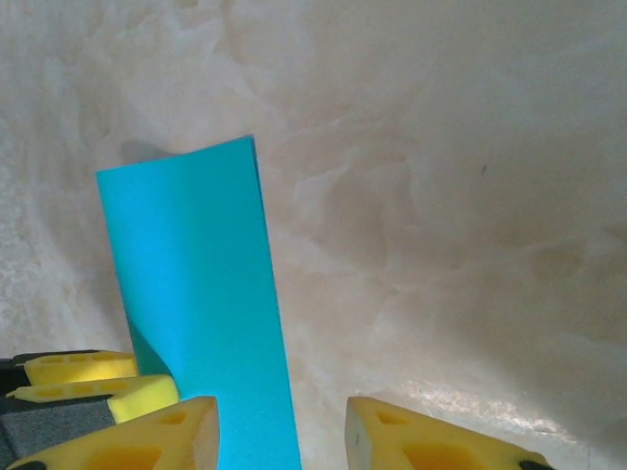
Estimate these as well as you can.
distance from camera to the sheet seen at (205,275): 0.166 m
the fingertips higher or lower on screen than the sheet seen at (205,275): lower
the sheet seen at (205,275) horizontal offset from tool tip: 0.030 m left
